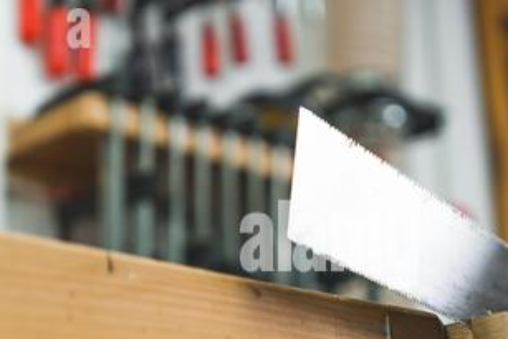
Depth ordering question: the red clamp handle near (88, 52) in front of the hand saw relative to the camera?
nope

What's the camera depth reading for the spot at pixel (268, 114)? Answer in a sentence.
As far as I can tell, the spot at pixel (268, 114) is 2.86 metres from the camera.

What distance separates the spot at pixel (90, 114) from the camera? Answer in a sentence.
The spot at pixel (90, 114) appears at a camera distance of 2.42 metres.

Depth estimate for the spot at pixel (479, 308), please. Answer in a sentence.
Along the camera's viewing axis, the spot at pixel (479, 308) is 1.35 metres out.

Range to the spot at pixel (197, 225)? Tell me briefly.
The spot at pixel (197, 225) sits 2.69 metres from the camera.

